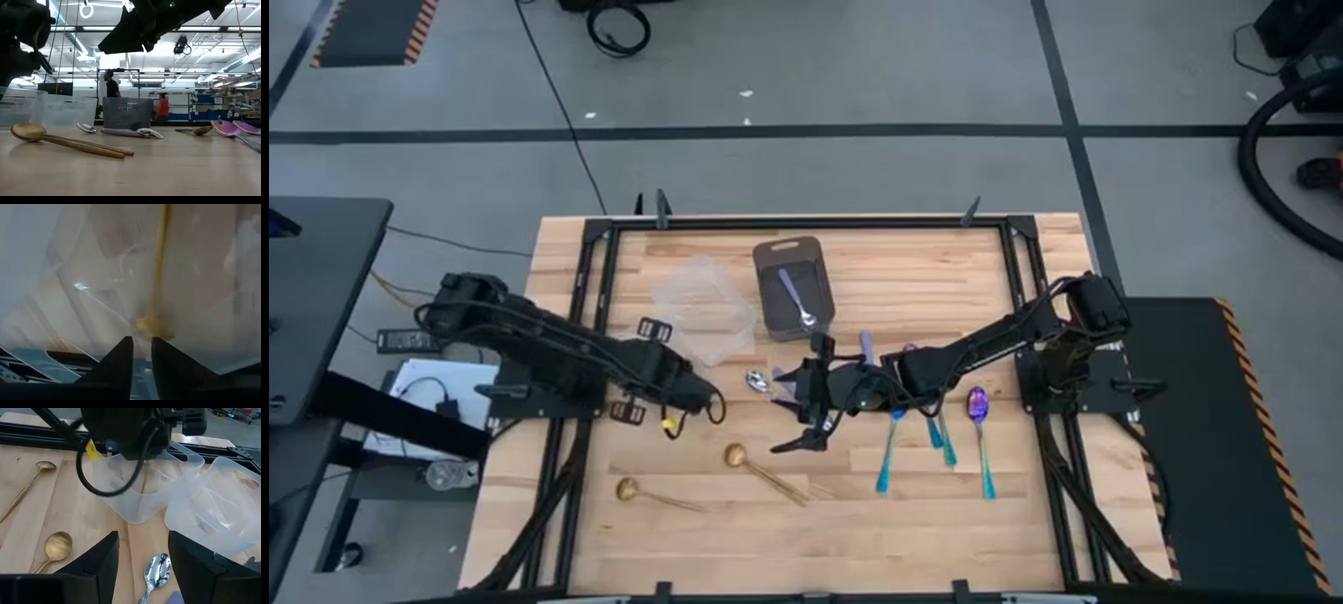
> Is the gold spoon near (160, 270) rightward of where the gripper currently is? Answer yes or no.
Yes
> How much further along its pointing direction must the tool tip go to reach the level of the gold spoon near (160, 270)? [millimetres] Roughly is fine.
52 millimeters
